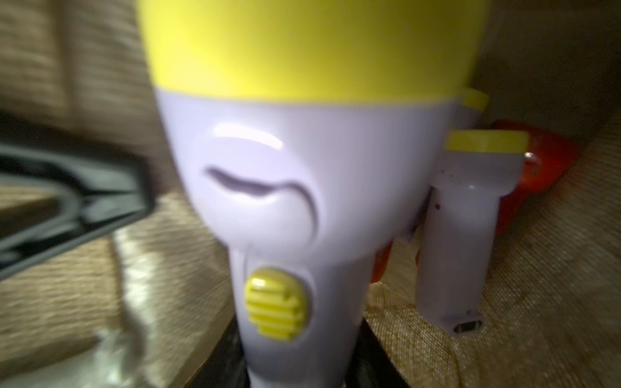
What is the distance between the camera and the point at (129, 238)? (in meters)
About 0.068 meters
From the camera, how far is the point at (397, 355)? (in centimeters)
About 14.7 centimeters
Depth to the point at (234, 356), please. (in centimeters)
About 6.7 centimeters
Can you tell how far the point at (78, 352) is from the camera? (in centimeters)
About 7.3 centimeters
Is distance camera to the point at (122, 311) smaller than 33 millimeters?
No
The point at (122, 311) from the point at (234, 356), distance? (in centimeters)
About 4.2 centimeters
